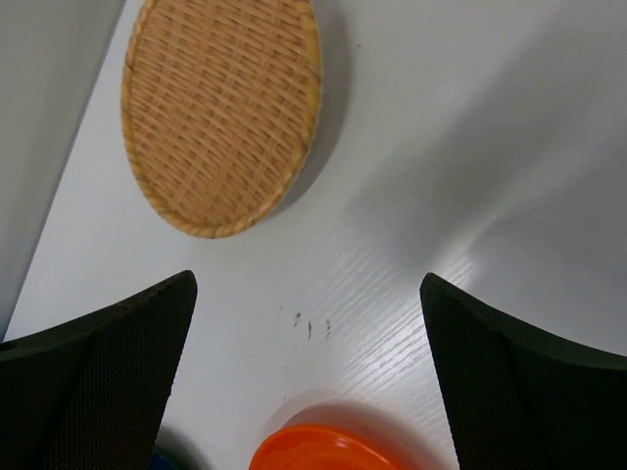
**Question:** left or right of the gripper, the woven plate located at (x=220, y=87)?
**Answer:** Left!

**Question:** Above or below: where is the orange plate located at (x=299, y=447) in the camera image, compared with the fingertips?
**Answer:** The orange plate located at (x=299, y=447) appears below the fingertips in the camera image.

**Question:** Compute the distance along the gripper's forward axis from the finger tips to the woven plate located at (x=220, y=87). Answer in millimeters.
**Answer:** About 149 mm, forward only.

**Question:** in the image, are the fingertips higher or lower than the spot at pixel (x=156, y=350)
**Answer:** In the image, the fingertips appear higher than the spot at pixel (x=156, y=350).

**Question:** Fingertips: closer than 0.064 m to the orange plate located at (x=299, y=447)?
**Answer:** No

